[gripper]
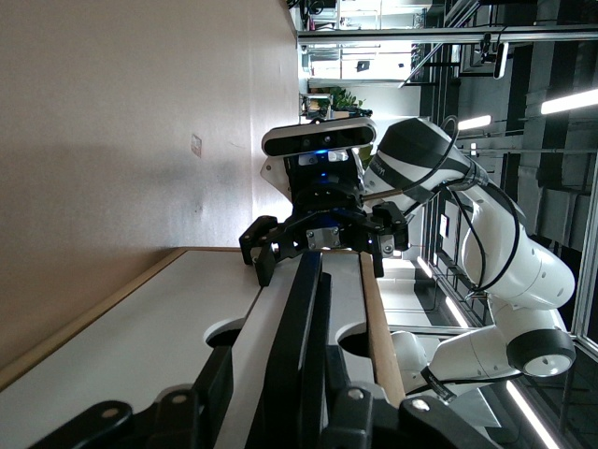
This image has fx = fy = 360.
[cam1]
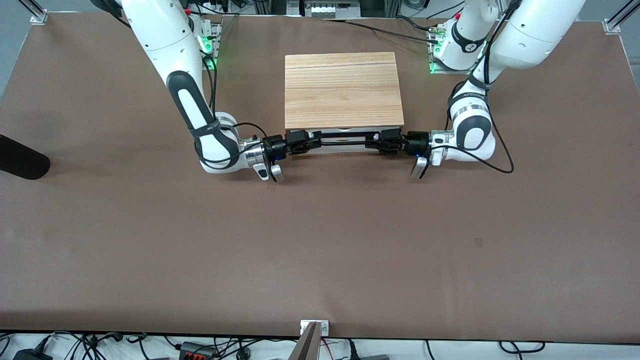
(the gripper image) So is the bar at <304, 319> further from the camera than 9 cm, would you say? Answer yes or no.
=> Yes.
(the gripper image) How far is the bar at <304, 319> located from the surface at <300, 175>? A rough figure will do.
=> 18 cm.
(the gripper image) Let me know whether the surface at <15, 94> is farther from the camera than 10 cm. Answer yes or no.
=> Yes.
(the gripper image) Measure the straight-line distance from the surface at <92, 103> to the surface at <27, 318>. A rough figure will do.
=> 15 cm.
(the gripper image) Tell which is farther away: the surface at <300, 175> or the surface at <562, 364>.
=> The surface at <562, 364>.
